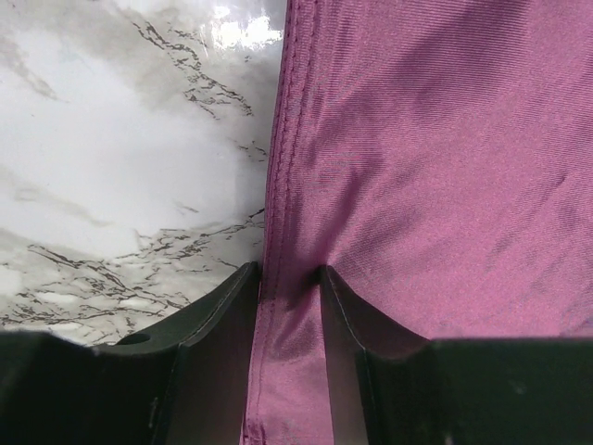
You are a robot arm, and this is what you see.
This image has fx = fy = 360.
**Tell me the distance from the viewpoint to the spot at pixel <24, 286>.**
about 16.2 centimeters

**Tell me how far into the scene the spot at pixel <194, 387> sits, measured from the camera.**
about 7.1 centimeters

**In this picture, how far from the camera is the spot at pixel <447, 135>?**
about 12.2 centimeters

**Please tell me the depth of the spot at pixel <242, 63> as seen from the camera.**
about 11.3 centimeters

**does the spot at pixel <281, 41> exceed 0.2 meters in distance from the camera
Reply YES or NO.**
NO

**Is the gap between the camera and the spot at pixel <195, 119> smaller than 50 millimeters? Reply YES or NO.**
NO

